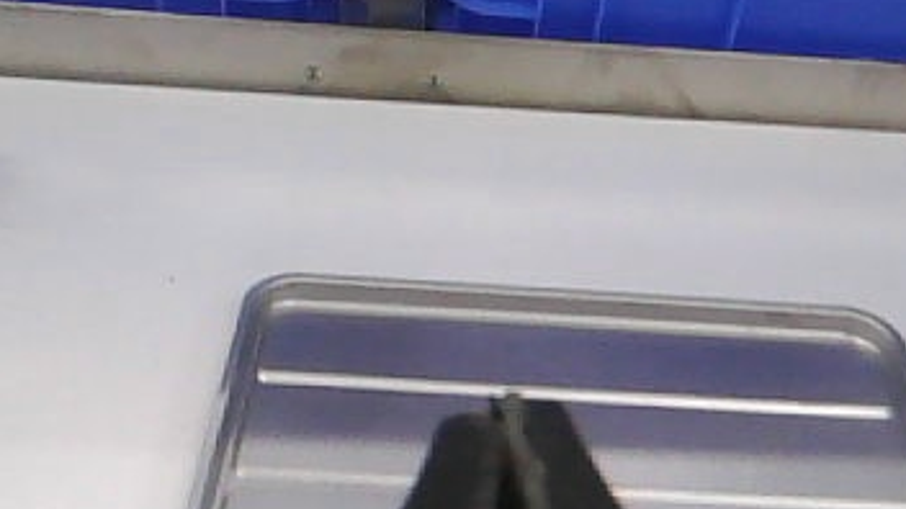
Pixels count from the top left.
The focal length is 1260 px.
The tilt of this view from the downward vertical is 54°.
